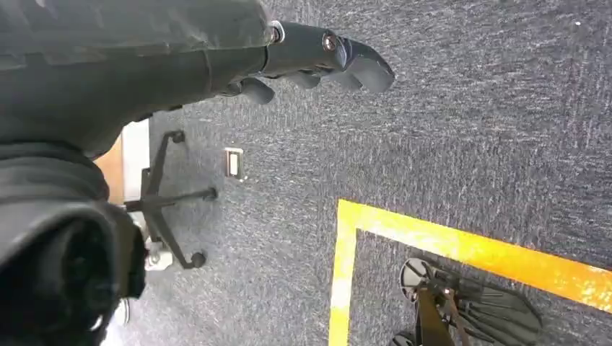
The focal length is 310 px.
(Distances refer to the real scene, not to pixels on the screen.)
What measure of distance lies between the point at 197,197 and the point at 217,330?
13.54 inches

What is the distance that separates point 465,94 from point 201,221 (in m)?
0.670

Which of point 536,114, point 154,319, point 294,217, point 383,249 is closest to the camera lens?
point 536,114

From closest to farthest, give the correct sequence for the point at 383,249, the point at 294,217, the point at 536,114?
the point at 536,114 < the point at 383,249 < the point at 294,217

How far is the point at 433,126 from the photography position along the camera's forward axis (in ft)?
1.457

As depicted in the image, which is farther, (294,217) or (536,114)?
(294,217)

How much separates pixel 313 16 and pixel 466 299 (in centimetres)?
51.5

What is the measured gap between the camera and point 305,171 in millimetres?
589

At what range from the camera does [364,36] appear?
0.495m

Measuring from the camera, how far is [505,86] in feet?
1.272

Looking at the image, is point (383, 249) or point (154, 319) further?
point (154, 319)

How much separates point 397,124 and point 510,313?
29.6 centimetres

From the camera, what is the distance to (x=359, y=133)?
1.690ft

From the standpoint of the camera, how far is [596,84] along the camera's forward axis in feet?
1.111

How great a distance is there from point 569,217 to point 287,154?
1.450ft

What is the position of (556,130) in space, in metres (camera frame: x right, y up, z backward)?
(0.290, 0.053, -0.362)

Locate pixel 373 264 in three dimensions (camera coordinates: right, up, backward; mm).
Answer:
(103, -150, -514)

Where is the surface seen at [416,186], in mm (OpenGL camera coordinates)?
(158, -18, -466)

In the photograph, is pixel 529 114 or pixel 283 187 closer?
pixel 529 114

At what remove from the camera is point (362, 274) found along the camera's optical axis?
0.527 m

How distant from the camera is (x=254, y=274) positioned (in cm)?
69.1

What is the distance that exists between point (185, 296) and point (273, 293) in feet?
1.187

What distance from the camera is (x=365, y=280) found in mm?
523
